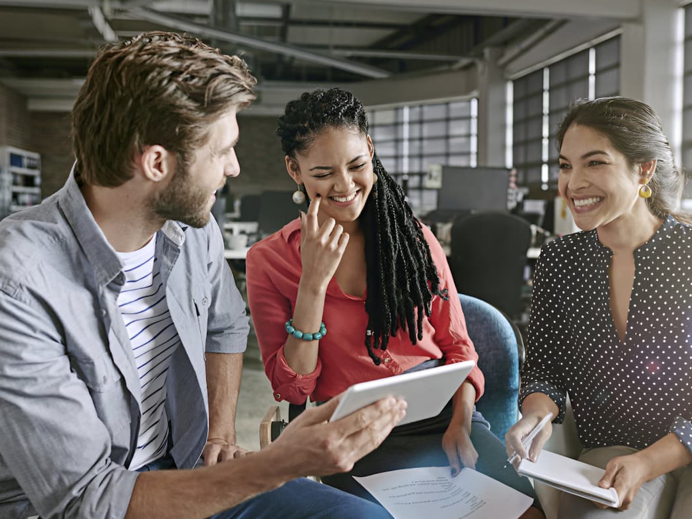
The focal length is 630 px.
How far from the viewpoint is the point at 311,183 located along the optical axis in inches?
58.2

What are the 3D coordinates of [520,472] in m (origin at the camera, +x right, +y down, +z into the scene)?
(0.31, 0.38, 1.11)

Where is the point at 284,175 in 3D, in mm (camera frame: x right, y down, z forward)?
(-1486, -2018, 15126)

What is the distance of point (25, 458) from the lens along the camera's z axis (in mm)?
936

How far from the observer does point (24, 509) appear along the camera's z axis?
1.06 m

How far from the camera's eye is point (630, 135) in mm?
1351

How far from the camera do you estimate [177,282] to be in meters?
1.31

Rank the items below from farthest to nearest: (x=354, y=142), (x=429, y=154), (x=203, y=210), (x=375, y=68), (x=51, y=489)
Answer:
(x=429, y=154)
(x=375, y=68)
(x=354, y=142)
(x=203, y=210)
(x=51, y=489)

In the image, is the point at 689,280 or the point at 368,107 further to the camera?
the point at 368,107

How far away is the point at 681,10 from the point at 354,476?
24.3ft

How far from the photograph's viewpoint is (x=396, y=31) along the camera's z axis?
1208 centimetres

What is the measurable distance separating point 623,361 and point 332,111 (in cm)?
87

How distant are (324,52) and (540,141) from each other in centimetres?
376

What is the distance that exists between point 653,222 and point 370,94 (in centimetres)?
1293

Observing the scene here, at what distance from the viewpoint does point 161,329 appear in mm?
1278

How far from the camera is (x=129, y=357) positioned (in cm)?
113

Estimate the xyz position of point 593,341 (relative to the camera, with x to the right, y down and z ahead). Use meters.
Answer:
(0.57, 0.19, 1.42)

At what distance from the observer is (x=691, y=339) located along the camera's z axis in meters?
1.32

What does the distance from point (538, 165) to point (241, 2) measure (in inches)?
212

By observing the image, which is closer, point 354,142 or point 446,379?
point 446,379

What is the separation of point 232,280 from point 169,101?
0.62 meters

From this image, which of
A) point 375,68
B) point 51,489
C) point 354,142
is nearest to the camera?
point 51,489
